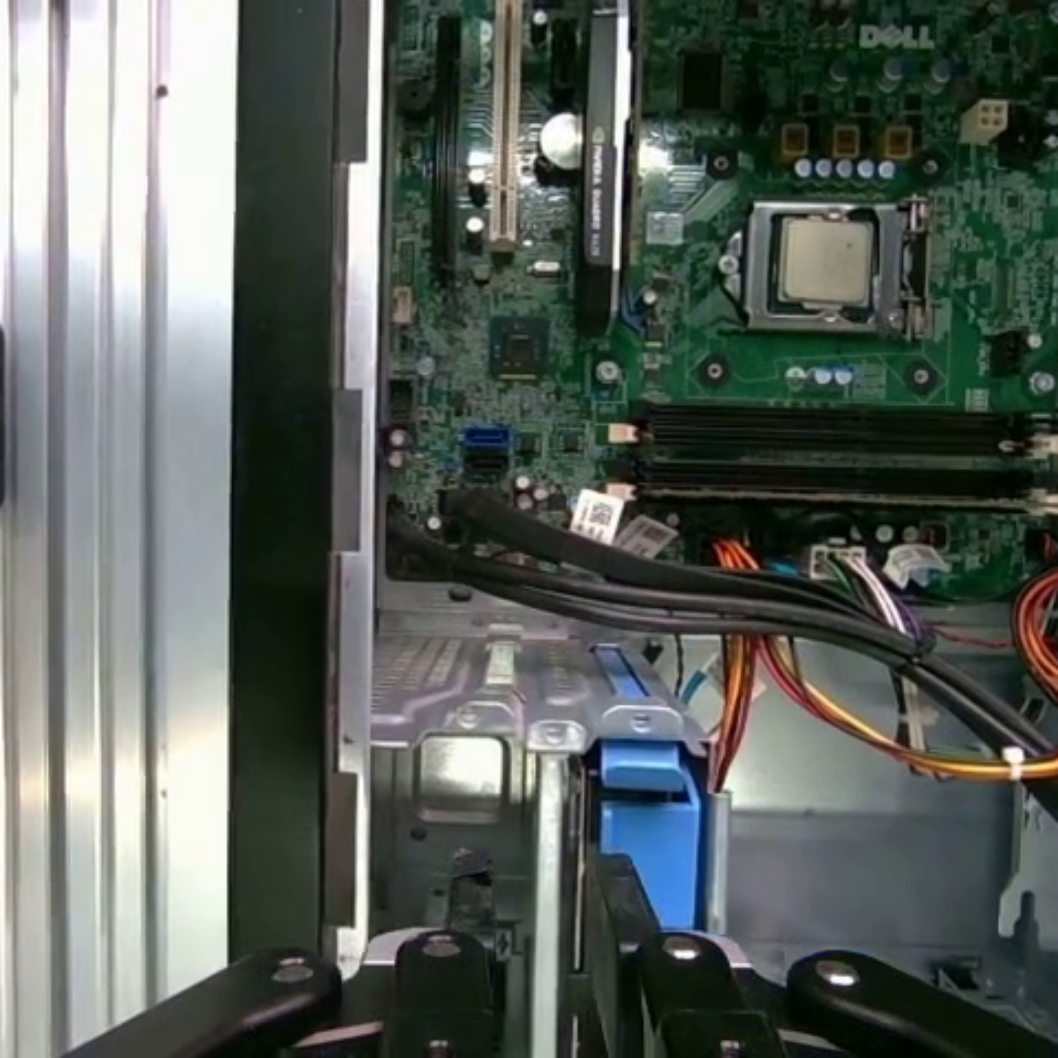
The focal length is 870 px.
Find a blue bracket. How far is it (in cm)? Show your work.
Pixel: (651, 803)
Opposite edges: (600, 835), (699, 835)
Size in pixels = 699 - 600 = 99 px
Physical size ≈ 2.1 cm
Distance = focal length · physical size / size in pixels = 870 · 2.1 / 99 = 18.5 cm
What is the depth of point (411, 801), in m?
0.34
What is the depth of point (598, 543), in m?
0.25
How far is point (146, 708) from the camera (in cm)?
34.8
